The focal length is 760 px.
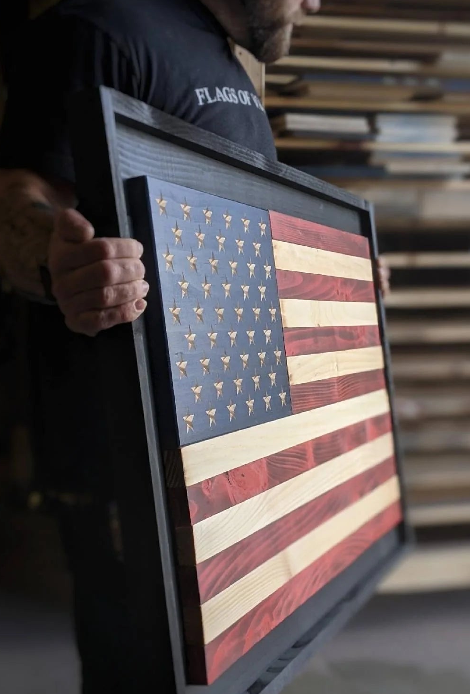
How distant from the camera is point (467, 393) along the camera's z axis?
90.7 inches

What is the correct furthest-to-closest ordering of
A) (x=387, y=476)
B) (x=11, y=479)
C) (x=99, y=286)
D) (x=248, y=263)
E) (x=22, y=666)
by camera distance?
1. (x=11, y=479)
2. (x=22, y=666)
3. (x=387, y=476)
4. (x=248, y=263)
5. (x=99, y=286)

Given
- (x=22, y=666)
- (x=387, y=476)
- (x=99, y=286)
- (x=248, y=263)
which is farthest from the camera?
(x=22, y=666)

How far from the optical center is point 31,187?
1.03 metres

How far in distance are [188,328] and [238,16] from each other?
76 centimetres

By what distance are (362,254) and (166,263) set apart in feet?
2.10

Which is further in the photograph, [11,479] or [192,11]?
[11,479]

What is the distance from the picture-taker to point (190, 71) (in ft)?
3.82

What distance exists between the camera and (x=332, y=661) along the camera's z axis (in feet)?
7.08

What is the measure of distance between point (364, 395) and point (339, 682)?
111cm

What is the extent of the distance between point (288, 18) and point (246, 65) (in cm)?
32

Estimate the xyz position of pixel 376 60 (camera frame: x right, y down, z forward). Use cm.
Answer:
(39, -78, 210)

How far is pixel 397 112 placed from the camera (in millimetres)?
2119

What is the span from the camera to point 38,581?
2.70 m

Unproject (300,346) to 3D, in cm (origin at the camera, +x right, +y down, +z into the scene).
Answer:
(9, 0, 108)

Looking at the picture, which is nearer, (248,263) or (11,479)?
(248,263)

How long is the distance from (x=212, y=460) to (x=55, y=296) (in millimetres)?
248

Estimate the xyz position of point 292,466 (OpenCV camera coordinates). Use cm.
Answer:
(8, 16, 102)

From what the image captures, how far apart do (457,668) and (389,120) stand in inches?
60.2

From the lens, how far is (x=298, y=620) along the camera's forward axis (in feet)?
3.38

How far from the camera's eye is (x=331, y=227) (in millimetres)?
1260

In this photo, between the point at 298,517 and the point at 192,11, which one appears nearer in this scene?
the point at 298,517

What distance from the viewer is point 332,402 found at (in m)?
1.18
